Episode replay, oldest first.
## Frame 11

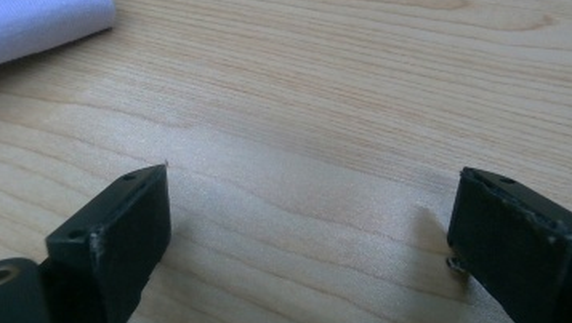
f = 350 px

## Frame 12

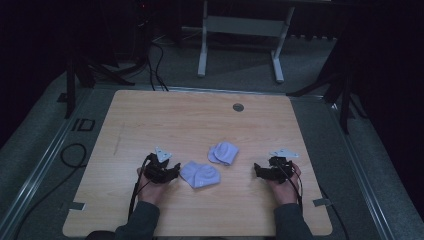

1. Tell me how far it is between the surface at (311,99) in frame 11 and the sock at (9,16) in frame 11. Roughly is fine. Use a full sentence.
The direct distance between the surface at (311,99) in frame 11 and the sock at (9,16) in frame 11 works out to 104mm.
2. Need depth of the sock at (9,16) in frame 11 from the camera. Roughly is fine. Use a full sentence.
The range from the camera to the sock at (9,16) in frame 11 is 112mm.
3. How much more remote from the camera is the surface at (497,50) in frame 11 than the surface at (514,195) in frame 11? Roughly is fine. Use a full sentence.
Compared with the surface at (514,195) in frame 11, the surface at (497,50) in frame 11 is farther from the lens by 66mm.
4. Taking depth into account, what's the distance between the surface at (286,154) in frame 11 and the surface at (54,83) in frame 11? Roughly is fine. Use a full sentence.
In the real scene, the surface at (286,154) in frame 11 and the surface at (54,83) in frame 11 are separated by 90mm, point to point.
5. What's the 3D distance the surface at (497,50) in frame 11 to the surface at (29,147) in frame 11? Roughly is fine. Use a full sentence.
Between the surface at (497,50) in frame 11 and the surface at (29,147) in frame 11, the distance is 173mm.
